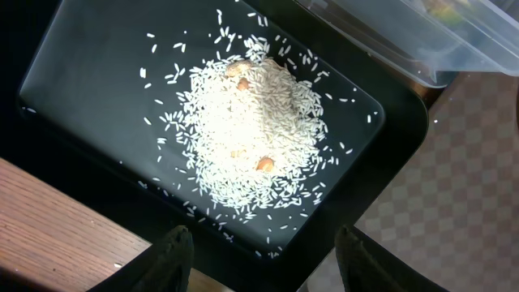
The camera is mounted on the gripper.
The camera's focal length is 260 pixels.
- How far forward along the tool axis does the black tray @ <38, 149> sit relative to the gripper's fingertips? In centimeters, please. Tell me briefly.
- Still 10cm.
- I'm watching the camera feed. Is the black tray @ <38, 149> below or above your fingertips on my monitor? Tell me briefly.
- The black tray @ <38, 149> appears above the fingertips in the image.
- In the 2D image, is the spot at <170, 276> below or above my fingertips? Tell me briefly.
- In the 2D image, the spot at <170, 276> is below the fingertips.
